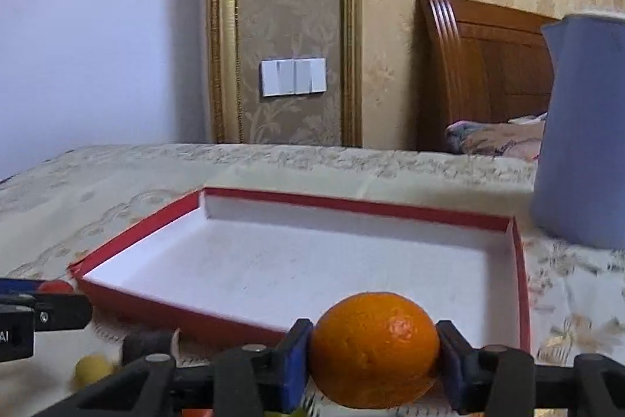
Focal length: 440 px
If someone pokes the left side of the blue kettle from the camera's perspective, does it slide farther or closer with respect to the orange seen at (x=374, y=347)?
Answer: farther
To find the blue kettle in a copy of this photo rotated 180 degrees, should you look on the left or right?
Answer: left
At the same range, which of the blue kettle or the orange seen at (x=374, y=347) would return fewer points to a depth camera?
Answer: the orange
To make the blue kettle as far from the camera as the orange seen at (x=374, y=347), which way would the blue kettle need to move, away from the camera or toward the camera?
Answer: toward the camera
